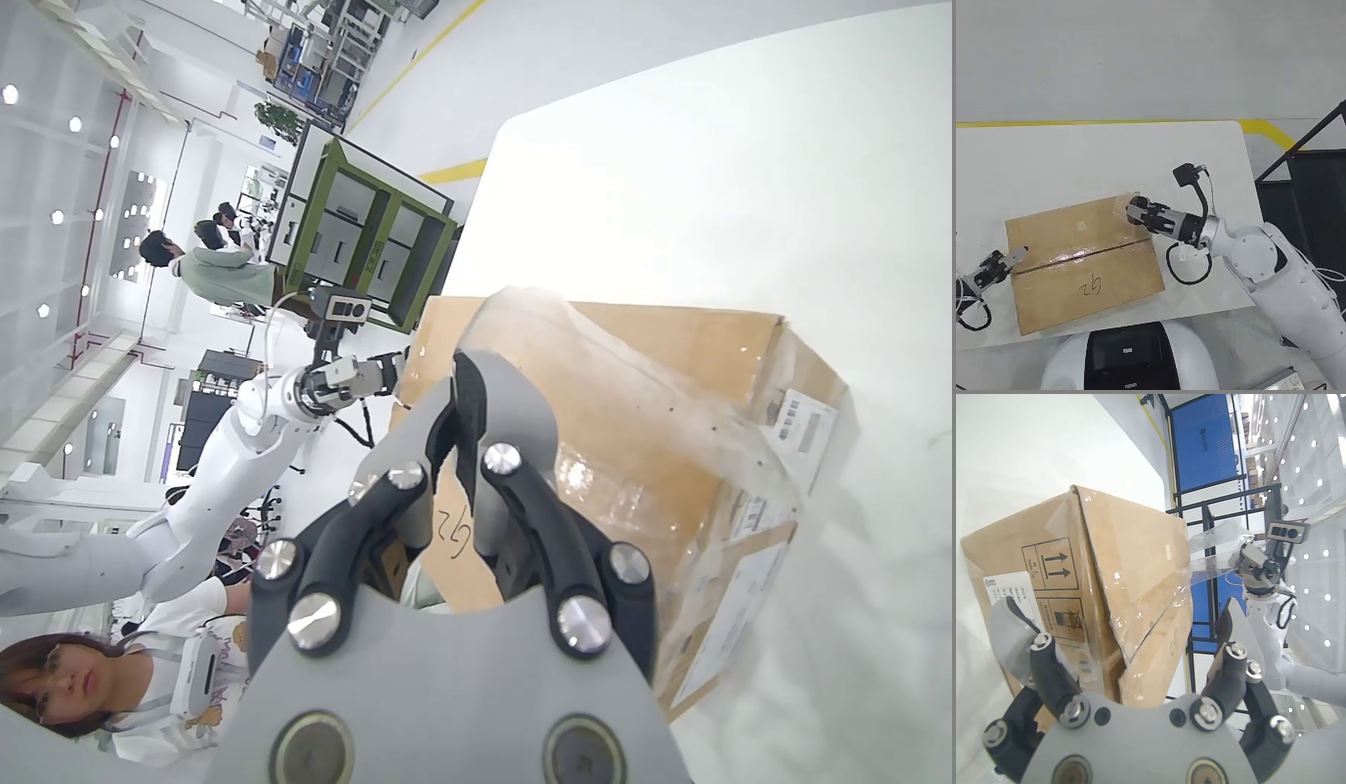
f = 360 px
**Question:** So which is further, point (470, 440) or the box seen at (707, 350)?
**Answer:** the box seen at (707, 350)

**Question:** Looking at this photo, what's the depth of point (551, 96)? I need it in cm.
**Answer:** ~163.5 cm

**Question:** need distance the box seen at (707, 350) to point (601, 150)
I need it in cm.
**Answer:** ~39.9 cm

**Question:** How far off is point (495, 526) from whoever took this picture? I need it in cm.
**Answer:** ~8.4 cm

